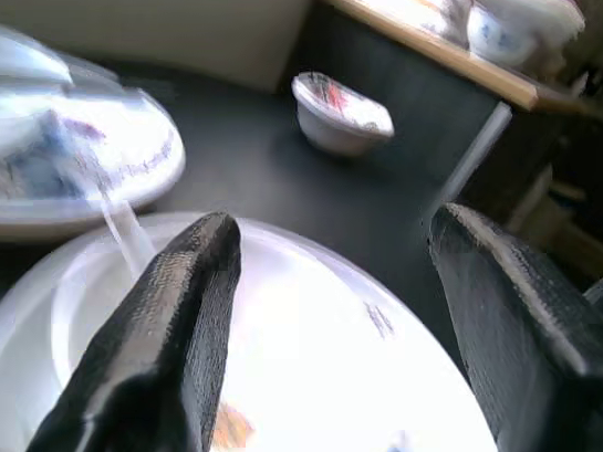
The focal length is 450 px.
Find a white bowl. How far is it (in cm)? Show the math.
Location: (501, 42)
Edge pixels: (467, 25), (529, 56)
Apparent span = √((529 - 467)² + (56 - 25)²) = 69 px
True span ≈ 10.4 cm
Depth = focal length · true span / apparent span = 450 · 10.4 / 69 = 67.8 cm
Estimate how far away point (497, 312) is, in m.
0.072
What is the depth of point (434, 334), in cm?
29.7
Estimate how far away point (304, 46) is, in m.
0.793
